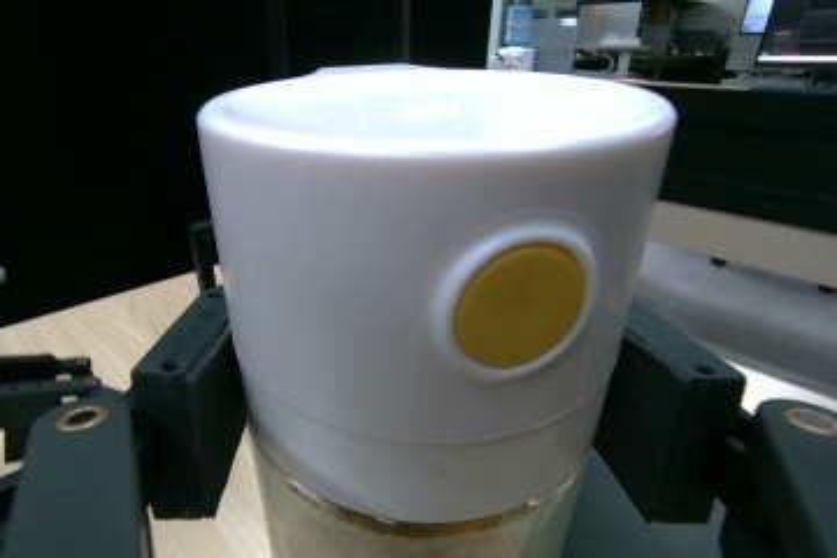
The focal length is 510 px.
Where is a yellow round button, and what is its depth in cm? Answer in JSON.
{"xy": [519, 305], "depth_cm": 5.0}
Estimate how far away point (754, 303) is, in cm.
180.3
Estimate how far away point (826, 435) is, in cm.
6.0
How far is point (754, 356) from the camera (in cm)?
150.5
